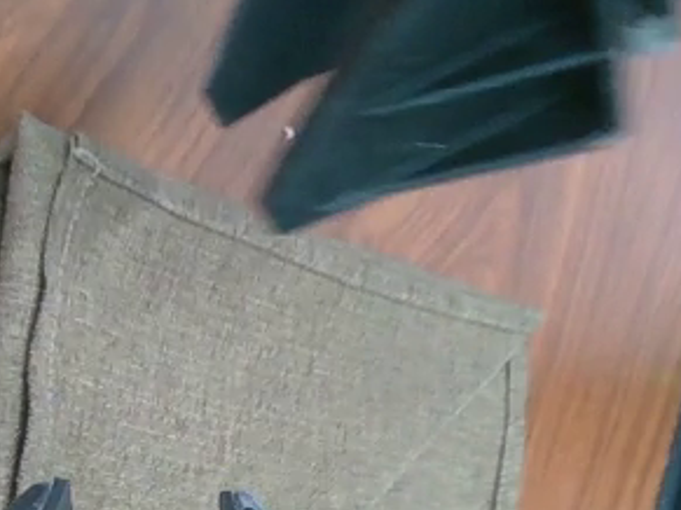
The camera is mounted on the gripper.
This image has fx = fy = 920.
What's the distance to point (80, 426) from the camera position (centimeters)? Round it. Say it as you would aloud.
twenty-four centimetres
Could you tell me how far apart point (508, 36) and point (401, 455) really are (centimeters)? Round it. Say it as you would aloud.
eighteen centimetres
How far away from the viewer does point (401, 455) sit (centimeters)? Round it. Say it as you would aloud.
thirty-four centimetres
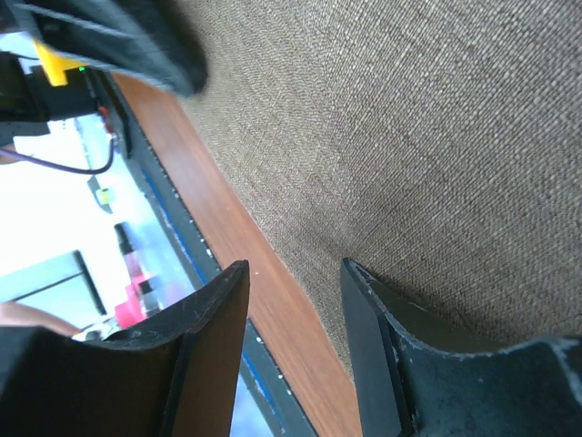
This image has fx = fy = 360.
What's the distance to point (537, 121) from the camera position (centimeters)? Round it. Say it as you would aloud.
seven centimetres
Could you tell me how far apart point (537, 121) and point (409, 185) really are (centimeters)? Round it. Say it as you would aloud.
four centimetres
How far away from the viewer does point (307, 50) sit (centimeters)? Round it. Say it as you would aloud.
twelve centimetres
